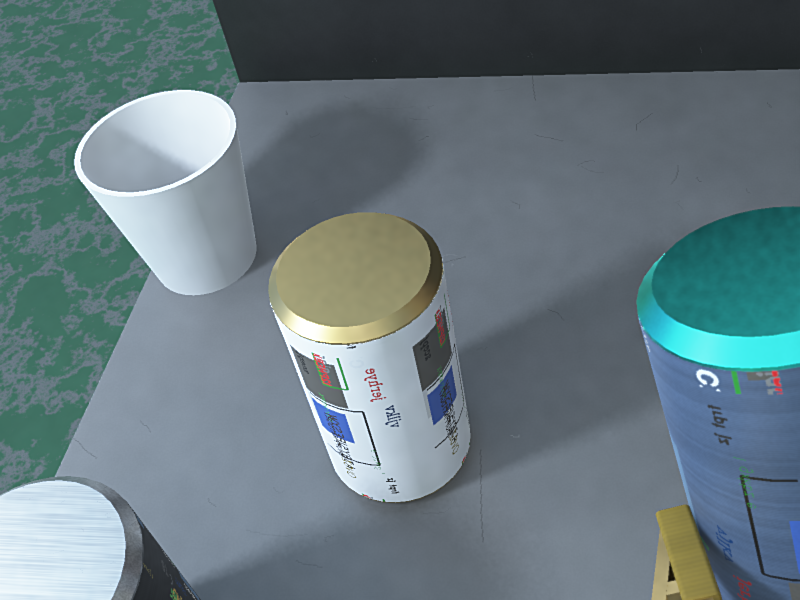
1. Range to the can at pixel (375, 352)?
32.1 centimetres
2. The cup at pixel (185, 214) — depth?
45.4 centimetres
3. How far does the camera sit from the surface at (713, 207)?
49.6 centimetres
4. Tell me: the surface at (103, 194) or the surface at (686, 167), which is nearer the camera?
the surface at (103, 194)
